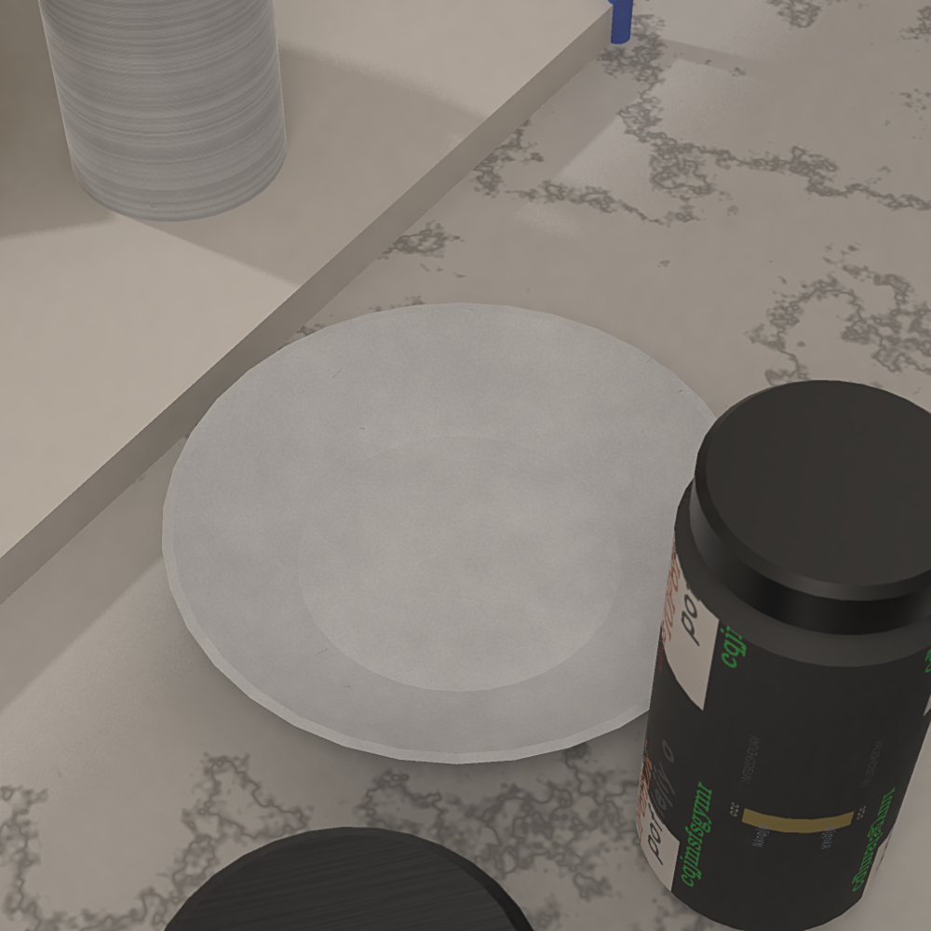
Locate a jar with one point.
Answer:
(791,656)

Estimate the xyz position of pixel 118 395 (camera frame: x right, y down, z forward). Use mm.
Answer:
(-102, -21, 543)

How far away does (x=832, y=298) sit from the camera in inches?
23.37

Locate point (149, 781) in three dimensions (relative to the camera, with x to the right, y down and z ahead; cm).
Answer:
(-8.1, 8.1, 47.6)

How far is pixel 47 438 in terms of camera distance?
1.744 feet

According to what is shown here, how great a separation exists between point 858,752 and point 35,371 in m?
0.28

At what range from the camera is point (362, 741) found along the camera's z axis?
455 mm

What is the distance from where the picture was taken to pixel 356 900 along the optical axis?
0.33 metres

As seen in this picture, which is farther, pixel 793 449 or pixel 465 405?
pixel 465 405

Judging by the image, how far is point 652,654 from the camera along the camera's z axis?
0.48 metres

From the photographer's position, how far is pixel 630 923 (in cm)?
45.0

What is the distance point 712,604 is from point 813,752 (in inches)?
1.65

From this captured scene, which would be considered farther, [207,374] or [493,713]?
[207,374]

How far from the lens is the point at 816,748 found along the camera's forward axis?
1.246 ft

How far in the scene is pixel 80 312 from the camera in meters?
0.56

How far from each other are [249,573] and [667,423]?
5.01 inches

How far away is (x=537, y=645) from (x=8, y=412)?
170 mm

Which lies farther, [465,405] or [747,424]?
[465,405]
